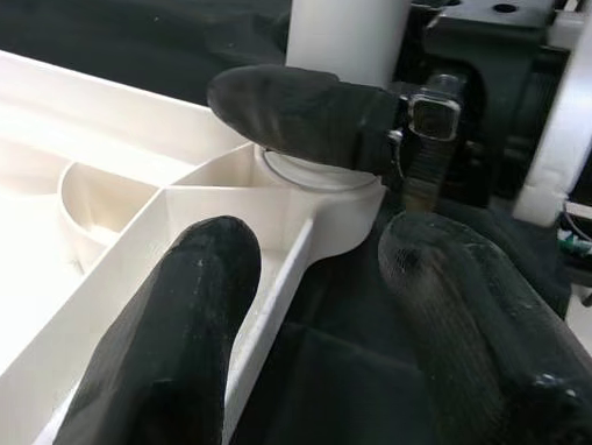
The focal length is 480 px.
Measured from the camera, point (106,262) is 0.155 metres away.
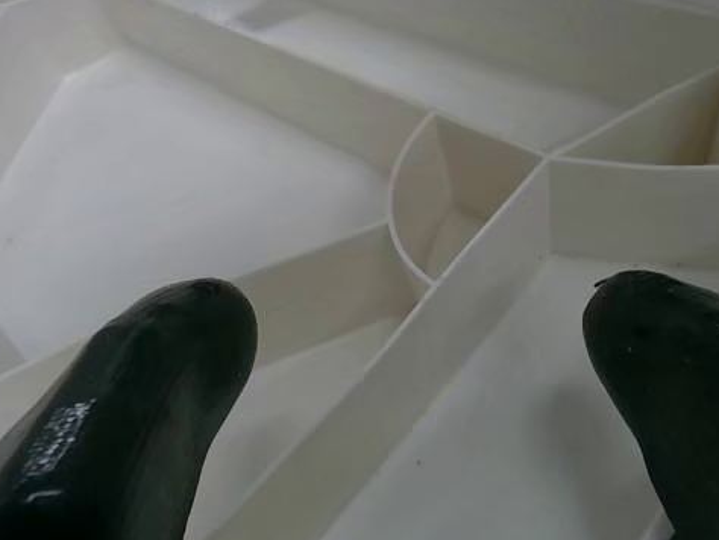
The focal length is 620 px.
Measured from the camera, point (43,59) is 0.249 metres away.
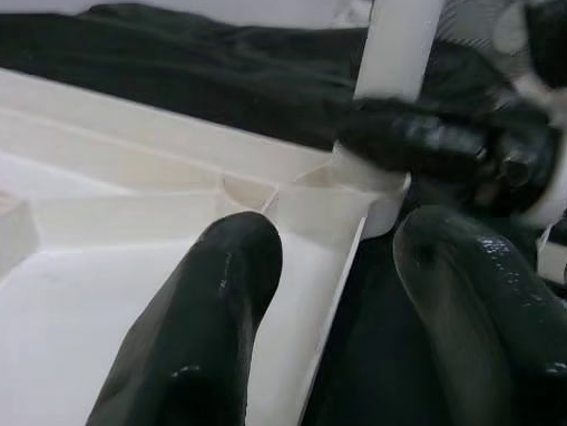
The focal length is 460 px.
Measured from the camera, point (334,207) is 0.267 metres away.
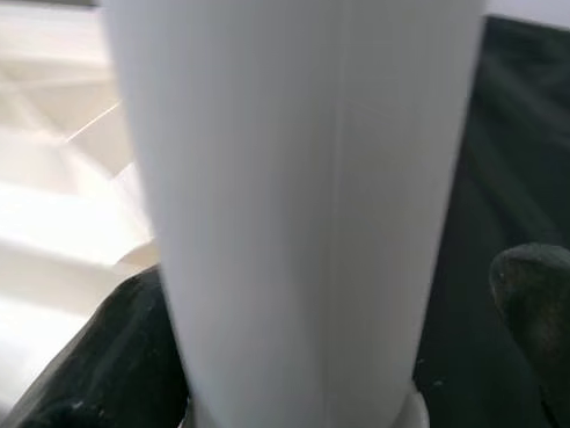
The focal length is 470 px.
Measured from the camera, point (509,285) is 0.088 metres away.
